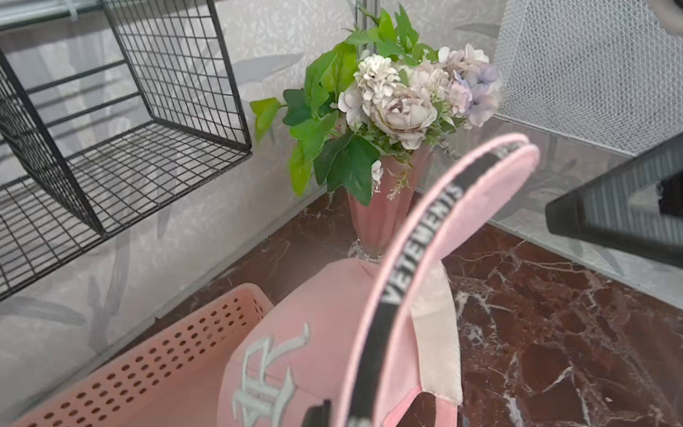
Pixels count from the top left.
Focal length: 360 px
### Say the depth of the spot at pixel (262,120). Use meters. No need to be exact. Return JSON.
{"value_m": 0.42}

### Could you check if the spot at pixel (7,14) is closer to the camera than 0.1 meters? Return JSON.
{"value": false}

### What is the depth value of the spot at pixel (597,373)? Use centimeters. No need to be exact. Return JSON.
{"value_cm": 45}

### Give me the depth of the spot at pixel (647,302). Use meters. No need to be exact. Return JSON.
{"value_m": 0.52}

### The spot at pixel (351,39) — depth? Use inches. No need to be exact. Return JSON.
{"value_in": 14}

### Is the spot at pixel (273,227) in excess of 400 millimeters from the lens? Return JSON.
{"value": true}

